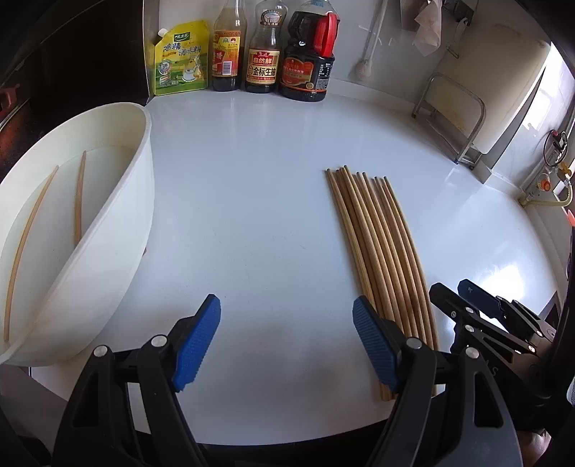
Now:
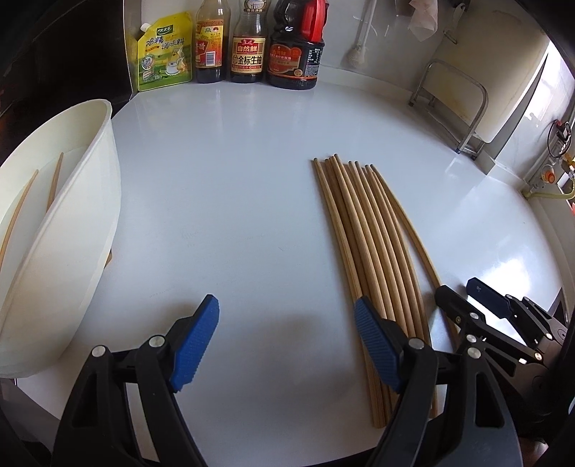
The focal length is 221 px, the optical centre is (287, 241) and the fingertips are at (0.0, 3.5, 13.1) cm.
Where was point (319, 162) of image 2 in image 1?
[331, 172]
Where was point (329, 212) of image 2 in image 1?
[342, 220]
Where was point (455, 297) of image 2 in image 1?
[450, 293]
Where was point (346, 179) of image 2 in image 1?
[355, 188]
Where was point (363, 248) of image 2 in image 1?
[372, 253]
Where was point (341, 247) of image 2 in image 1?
[353, 251]
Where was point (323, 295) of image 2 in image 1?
[339, 292]
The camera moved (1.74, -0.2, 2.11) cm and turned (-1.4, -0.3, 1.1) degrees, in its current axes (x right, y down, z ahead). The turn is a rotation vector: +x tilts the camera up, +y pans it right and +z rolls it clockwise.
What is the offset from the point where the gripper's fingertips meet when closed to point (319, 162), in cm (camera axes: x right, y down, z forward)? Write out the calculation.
In image 1: (331, 172)
Lens distortion: too large to triangulate
Estimated depth ≈ 21.9 cm
Right of the camera ≈ 3.4 cm
Down from the camera ≈ -8.3 cm
Offset = (right, down, depth) − fingertips = (3.4, -8.3, 21.9) − (0.0, 3.5, 13.1) = (3.4, -11.8, 8.8) cm
Between the fingers? no
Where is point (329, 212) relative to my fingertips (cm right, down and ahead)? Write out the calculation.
In image 1: (342, 220)
Lens distortion: small
With the camera's turn undone = (342, 220) rotated by (1.4, 0.3, -1.1) degrees = (343, 213)
Disparity in x = 343 − 329 = 14 px
Pixels from centre = 343 − 287 = 56 px
Depth = (focal length × move right − pixels from centre × move ahead) / disparity = (221 × 1.74 − 56 × 2.11) / 14 = (384.54 − 118.16) / 14 = 266.38 / 14 = 19.0 cm
Right of the camera ≈ 3.8 cm
Down from the camera ≈ -2.5 cm
Offset = (right, down, depth) − fingertips = (3.8, -2.5, 19.0) − (0.0, 3.5, 13.1) = (3.8, -6.0, 5.9) cm
Between the fingers? no
